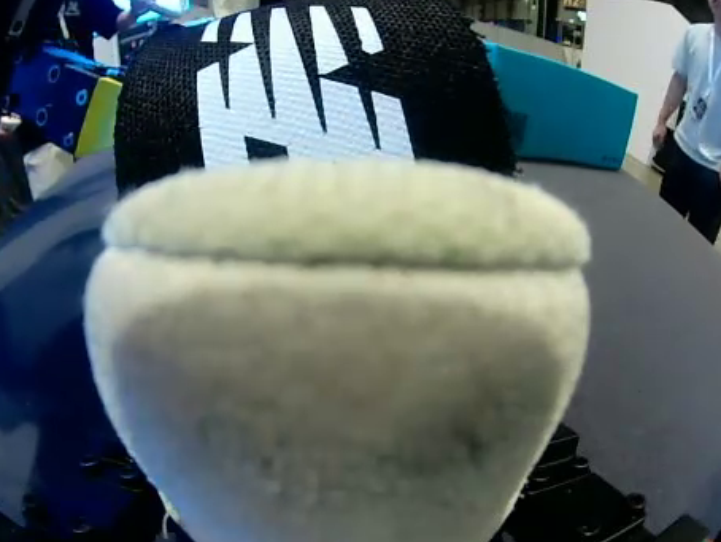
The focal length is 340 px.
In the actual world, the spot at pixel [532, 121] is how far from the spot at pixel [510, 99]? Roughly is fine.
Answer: 0.05 m
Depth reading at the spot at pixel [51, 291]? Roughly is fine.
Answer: 0.17 m
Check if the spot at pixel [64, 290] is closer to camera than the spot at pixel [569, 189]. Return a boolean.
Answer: True
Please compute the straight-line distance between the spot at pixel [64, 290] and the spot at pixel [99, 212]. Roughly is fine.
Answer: 0.13 m
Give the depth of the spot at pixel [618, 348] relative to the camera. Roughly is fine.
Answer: 0.15 m
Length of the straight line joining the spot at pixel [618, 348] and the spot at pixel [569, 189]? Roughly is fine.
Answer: 0.24 m
